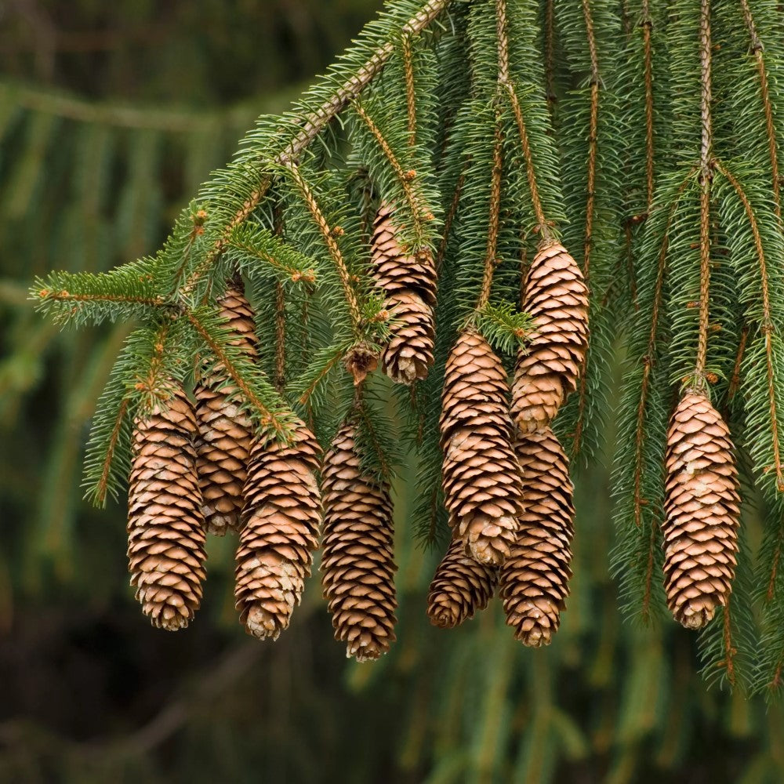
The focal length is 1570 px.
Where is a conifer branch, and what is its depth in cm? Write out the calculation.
Pixel: (329, 245)
Edge pixels: (293, 163), (357, 332)
Span in the image = √((357 − 293)² + (332 − 163)²) = 181 px
Physical span ≈ 9.6 cm
Distance from the camera = focal length × physical span / span in the image = 1570 × 9.6 / 181 = 83.3 cm
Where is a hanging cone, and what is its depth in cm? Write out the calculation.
Pixel: (225, 426)
Edge pixels: (218, 534), (237, 277)
Span in the image = √((237 − 218)² + (534 − 277)²) = 258 px
Physical span ≈ 13.5 cm
Distance from the camera = focal length × physical span / span in the image = 1570 × 13.5 / 258 = 82.2 cm
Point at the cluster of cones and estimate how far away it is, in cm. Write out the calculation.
Pixel: (512, 463)
Edge pixels: (515, 636), (540, 250)
Span in the image = √((540 − 515)² + (636 − 250)²) = 387 px
Physical span ≈ 19.8 cm
Distance from the camera = focal length × physical span / span in the image = 1570 × 19.8 / 387 = 80.3 cm
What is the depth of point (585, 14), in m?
0.981
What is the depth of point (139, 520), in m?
0.790
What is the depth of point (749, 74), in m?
0.912
